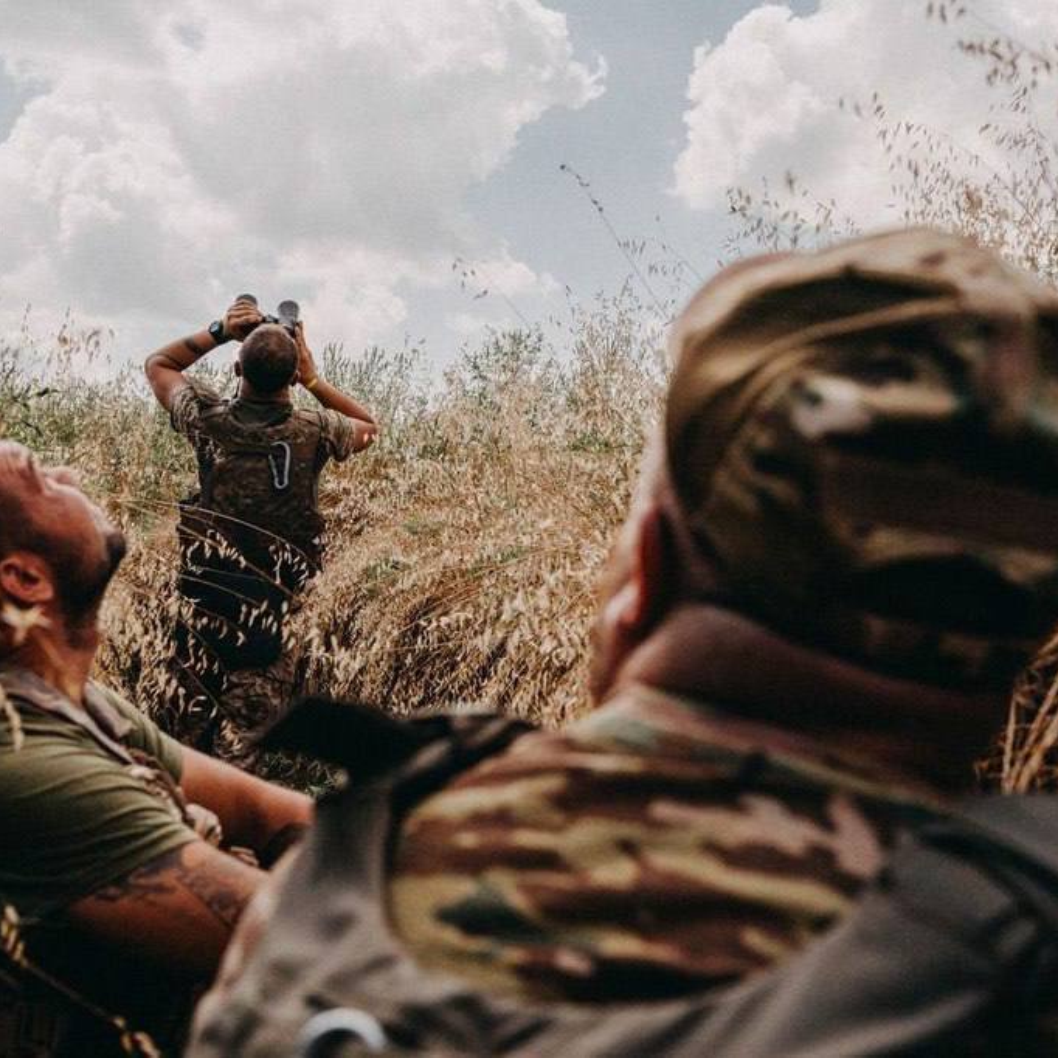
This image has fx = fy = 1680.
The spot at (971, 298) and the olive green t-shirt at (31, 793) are 1.24m apart.
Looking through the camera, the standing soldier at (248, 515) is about 4.19m away.
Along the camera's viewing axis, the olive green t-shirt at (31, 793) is 2.01m out.
